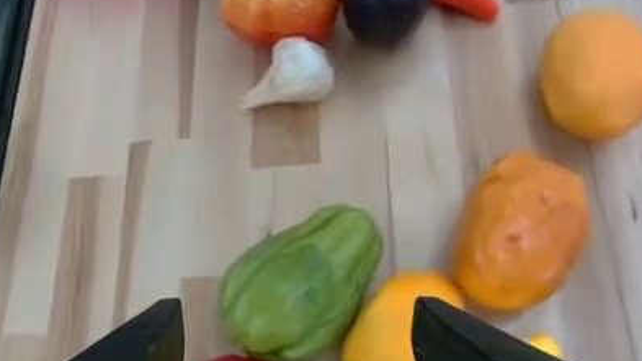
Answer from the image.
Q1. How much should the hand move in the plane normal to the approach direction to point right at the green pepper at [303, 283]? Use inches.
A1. 0.6 inches to the right, 2.5 inches down

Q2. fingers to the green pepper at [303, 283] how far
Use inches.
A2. 6.3 inches

